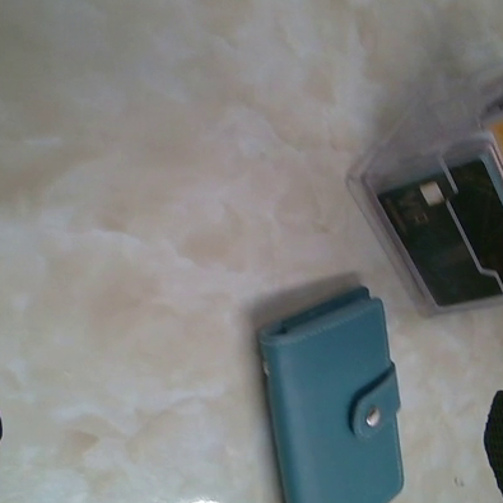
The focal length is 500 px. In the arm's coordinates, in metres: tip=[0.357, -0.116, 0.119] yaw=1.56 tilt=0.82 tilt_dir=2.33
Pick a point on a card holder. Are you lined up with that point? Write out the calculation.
Card holder: pixel (332, 395)
Spot straight below the gripper: (61, 342)
Error right in the image: about 0.116 m
Error up in the image: about -0.031 m
Image right, in the arm's axes = (cos(yaw), sin(yaw)) = (cos(1.56), sin(1.56)) = (0.011, 1.000)
Image up, in the arm's axes = (-sin(yaw), cos(yaw)) = (-1.000, 0.011)
Move = error right * image right + error up * image up = 0.116 * (0.011, 1.000) + (-0.031) * (-1.000, 0.011) = (0.032, 0.116) m
Goal = tip + move = (0.357, -0.116) + (0.032, 0.116) = (0.389, 0.000) m
Length of the move = sqrt(0.032^2 + 0.116^2) = 0.120 m
Lined up (within 0.02 m)? 0.120 >= 0.02, so no
